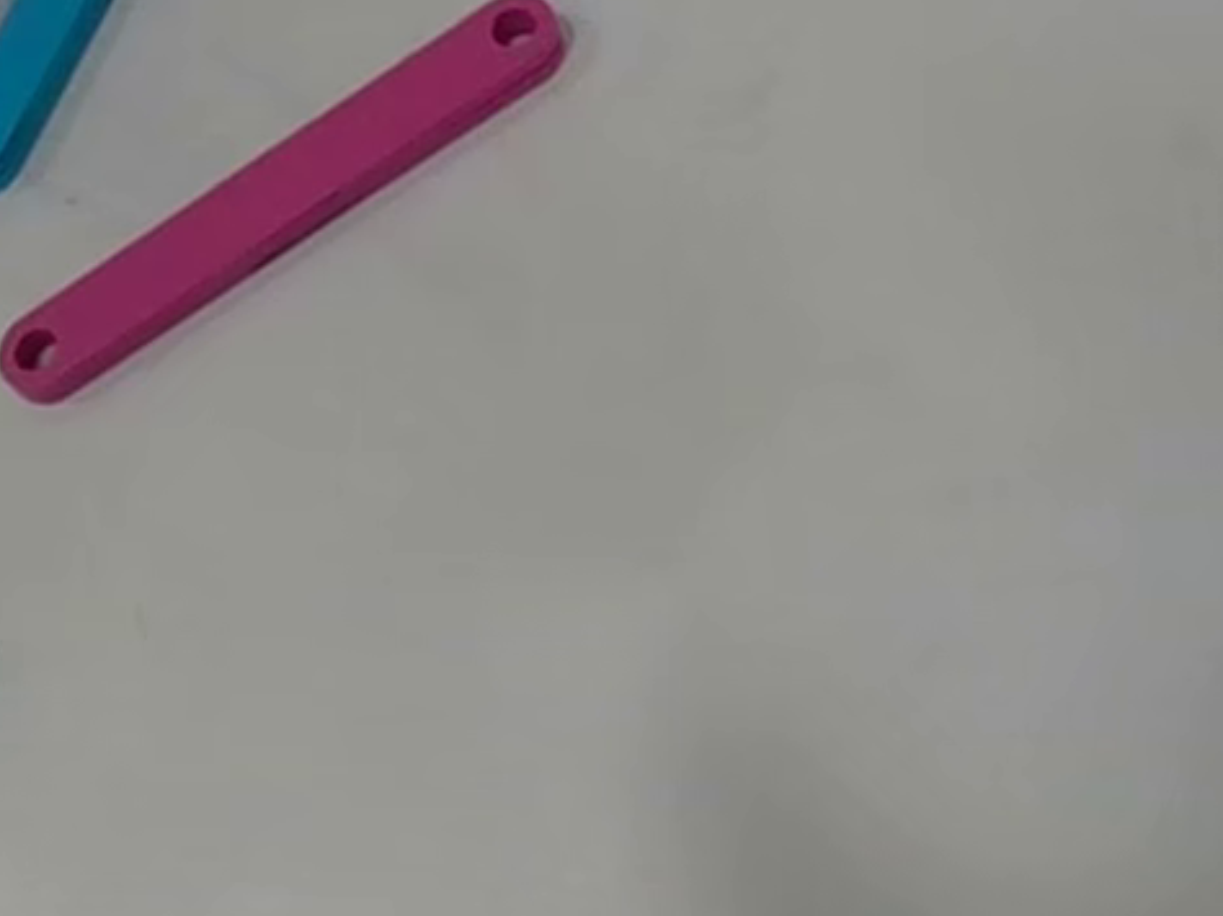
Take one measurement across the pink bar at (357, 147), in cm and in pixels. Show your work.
True size ≈ 12.8 cm
Edge pixels: (9, 380), (554, 16)
Apparent size = sqrt((554 - 9)^2 + (380 - 16)^2) = 655 px
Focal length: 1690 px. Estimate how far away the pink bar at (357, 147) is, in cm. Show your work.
Distance = focal length * true size / apparent size = 1690 * 12.8 / 655 = 33.0 cm
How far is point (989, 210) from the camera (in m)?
0.296
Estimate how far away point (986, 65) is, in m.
0.306
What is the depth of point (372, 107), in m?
0.325
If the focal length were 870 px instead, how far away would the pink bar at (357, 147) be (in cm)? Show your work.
Distance = focal length * true size / apparent size = 870 * 12.8 / 655 = 17.0 cm
